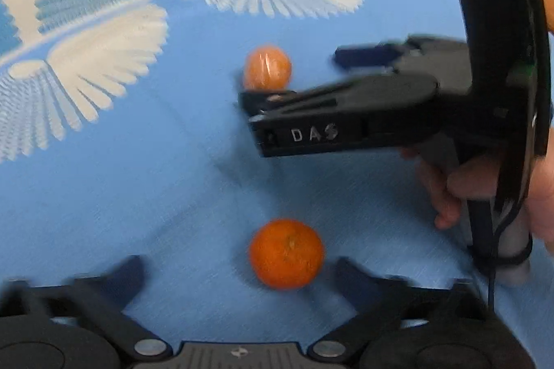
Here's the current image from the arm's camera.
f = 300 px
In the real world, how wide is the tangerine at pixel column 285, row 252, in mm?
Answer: around 35 millimeters
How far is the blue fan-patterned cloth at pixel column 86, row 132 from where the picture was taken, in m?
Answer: around 0.190 meters
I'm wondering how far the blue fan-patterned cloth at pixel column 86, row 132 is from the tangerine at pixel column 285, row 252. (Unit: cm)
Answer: around 15.6 centimeters
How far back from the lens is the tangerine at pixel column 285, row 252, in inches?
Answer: around 5.3 inches
